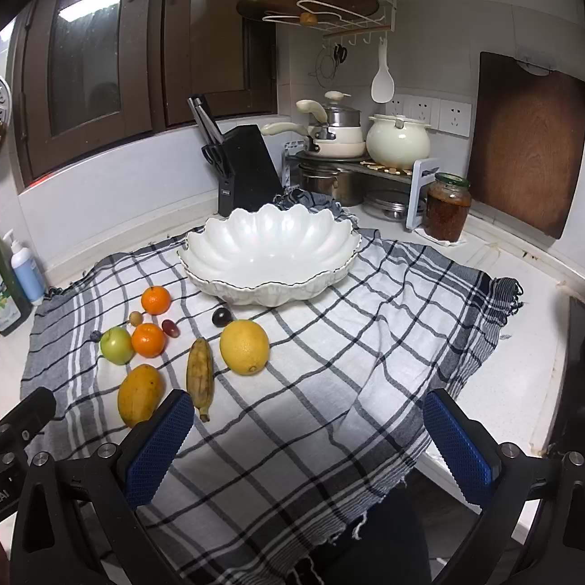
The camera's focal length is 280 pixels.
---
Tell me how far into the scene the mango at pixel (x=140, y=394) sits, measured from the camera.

24.3 cm.

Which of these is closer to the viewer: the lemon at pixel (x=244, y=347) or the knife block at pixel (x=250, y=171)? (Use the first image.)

The lemon.

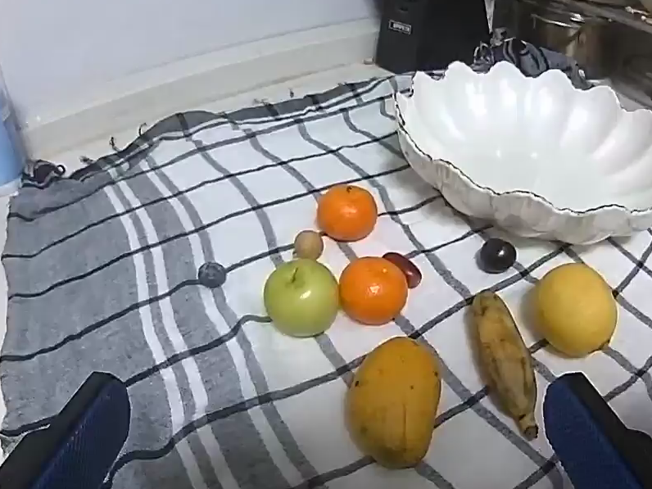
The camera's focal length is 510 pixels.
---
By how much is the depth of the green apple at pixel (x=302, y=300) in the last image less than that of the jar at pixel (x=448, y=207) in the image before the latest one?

20.1 cm.

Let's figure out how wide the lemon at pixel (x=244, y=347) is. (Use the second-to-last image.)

5.5 cm.

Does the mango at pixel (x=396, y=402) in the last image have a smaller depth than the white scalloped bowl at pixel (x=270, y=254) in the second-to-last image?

Yep.

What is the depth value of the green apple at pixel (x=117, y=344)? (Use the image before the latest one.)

29.0 cm.

